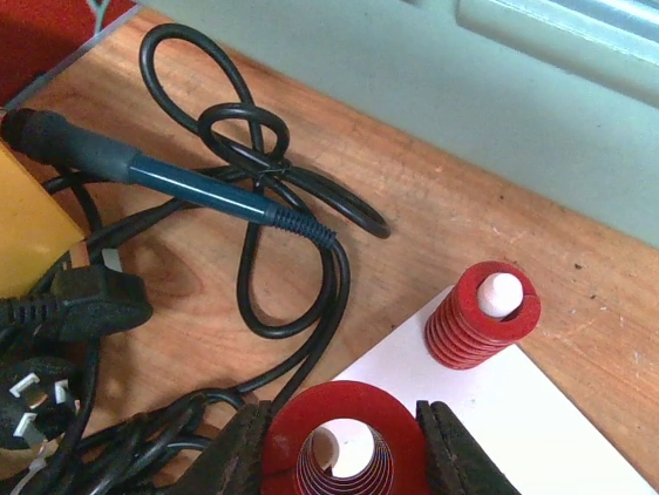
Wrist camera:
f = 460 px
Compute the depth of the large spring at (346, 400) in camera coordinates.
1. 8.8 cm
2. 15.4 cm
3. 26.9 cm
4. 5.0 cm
1. 8.8 cm
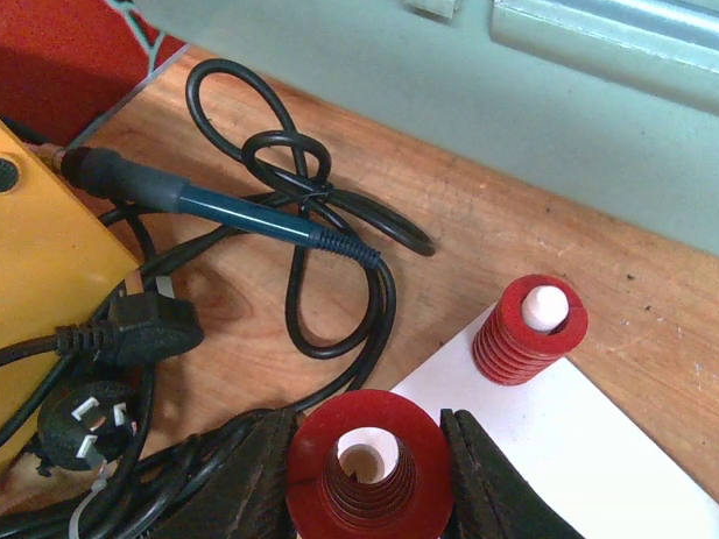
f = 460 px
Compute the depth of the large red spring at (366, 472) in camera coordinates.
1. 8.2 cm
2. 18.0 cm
2. 18.0 cm
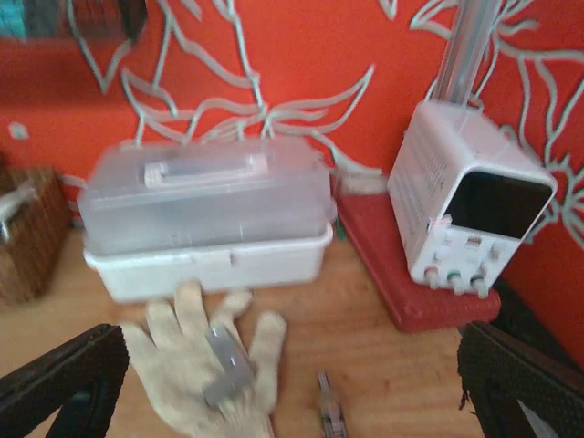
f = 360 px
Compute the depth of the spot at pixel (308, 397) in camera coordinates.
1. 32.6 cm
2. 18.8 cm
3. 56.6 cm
1. 32.6 cm
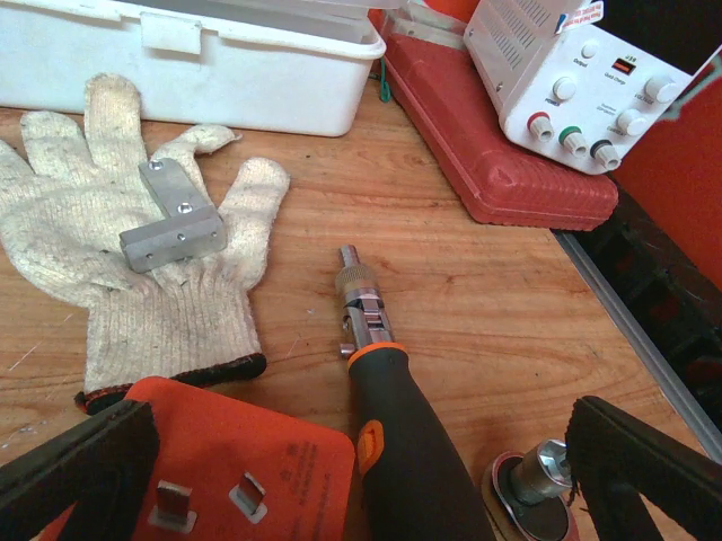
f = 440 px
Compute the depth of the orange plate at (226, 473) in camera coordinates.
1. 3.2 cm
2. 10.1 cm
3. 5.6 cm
2. 10.1 cm
